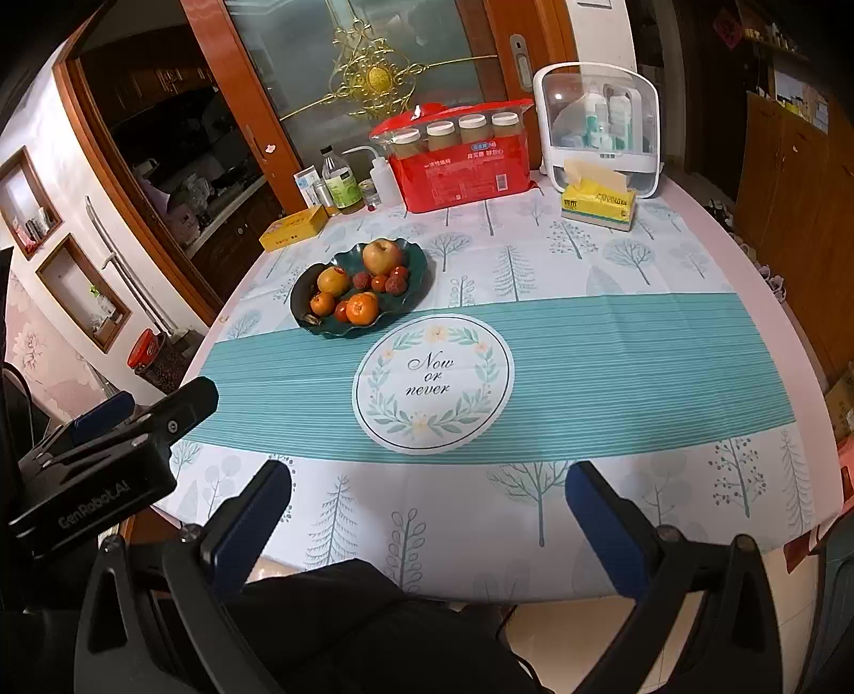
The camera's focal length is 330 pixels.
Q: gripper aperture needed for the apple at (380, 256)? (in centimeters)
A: The apple at (380, 256): about 6.3 cm.
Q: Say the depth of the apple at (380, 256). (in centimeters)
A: The depth is 49.7 cm.
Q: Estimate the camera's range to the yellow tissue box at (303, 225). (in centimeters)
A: Around 73.1 cm.
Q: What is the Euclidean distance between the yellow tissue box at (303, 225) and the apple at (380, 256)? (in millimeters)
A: Roughly 382 mm.
